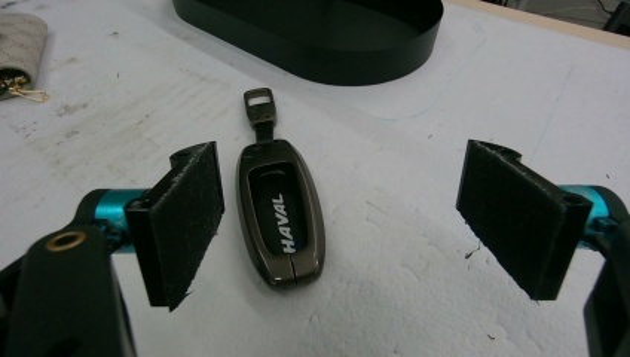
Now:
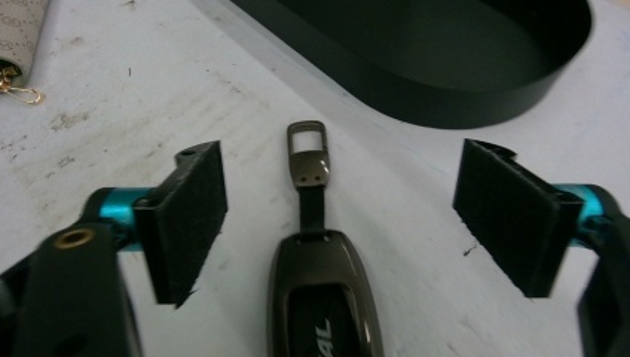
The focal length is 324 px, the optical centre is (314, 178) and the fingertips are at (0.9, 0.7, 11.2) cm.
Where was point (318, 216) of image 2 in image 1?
[268, 134]
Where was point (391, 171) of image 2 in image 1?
[322, 113]
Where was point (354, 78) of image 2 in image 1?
[290, 59]
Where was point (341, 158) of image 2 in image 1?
[284, 109]
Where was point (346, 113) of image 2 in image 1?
[287, 84]
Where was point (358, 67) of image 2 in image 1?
[291, 49]
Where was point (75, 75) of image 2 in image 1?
[72, 81]
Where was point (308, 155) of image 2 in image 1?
[260, 106]
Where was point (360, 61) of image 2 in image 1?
[291, 44]
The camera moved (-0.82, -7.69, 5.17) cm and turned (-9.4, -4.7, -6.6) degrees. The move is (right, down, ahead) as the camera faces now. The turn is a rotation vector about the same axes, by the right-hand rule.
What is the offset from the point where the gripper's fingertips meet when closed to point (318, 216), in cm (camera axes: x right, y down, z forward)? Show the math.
Match in image 1: (268, 134)
Lens distortion: small
With the camera's turn undone = (268, 134) rotated by (9.4, 4.7, 6.6) degrees = (302, 75)
Disparity in y = 75 − 216 = -141 px
Pixels from centre = 75 − 178 = -103 px
Depth = (focal length × move down − pixels from centre × move ahead) / disparity = (324 × (-7.69) − (-103) × 5.17) / (-141) = (-2491.56 − (-532.51)) / (-141) = -1959.05 / (-141) = 13.9 cm
Right of the camera = (x − centre x) × depth / focal length = (318 − 314) × 13.9 / 324 = 0.2 cm
Down from the camera = (y − centre y) × depth / focal length = (216 − 178) × 13.9 / 324 = 1.6 cm
Offset = (right, down, depth) − fingertips = (0.2, 1.6, 13.9) − (0.9, 0.7, 11.2) = (-0.7, 0.9, 2.7) cm
Between the fingers? no
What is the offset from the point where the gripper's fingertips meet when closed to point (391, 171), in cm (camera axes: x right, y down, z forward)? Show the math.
Match in image 1: (322, 113)
Lens distortion: small
With the camera's turn undone = (322, 113) rotated by (9.4, 4.7, 6.6) degrees = (361, 58)
Disparity in y = 58 − 171 = -113 px
Pixels from centre = 58 − 178 = -120 px
Depth = (focal length × move down − pixels from centre × move ahead) / disparity = (324 × (-7.69) − (-120) × 5.17) / (-113) = (-2491.56 − (-620.4)) / (-113) = -1871.16 / (-113) = 16.6 cm
Right of the camera = (x − centre x) × depth / focal length = (391 − 314) × 16.6 / 324 = 3.9 cm
Down from the camera = (y − centre y) × depth / focal length = (171 − 178) × 16.6 / 324 = -0.4 cm
Offset = (right, down, depth) − fingertips = (3.9, -0.4, 16.6) − (0.9, 0.7, 11.2) = (3.0, -1.1, 5.4) cm
Between the fingers? no
